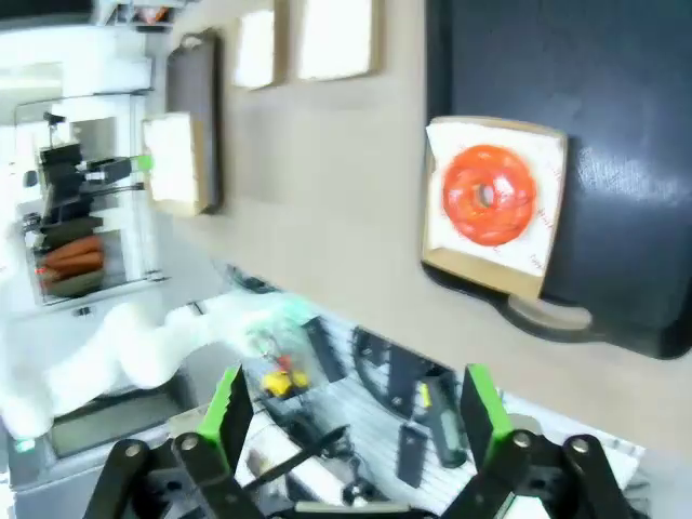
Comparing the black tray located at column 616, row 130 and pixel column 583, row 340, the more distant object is pixel column 583, row 340.
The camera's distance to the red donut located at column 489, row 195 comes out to 322 millimeters.
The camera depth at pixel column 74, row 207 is 3245 millimeters.
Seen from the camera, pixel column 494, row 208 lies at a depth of 322 millimeters.
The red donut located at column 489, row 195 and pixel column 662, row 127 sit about 167 millimeters from each other.
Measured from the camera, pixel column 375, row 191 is 469 millimeters away.
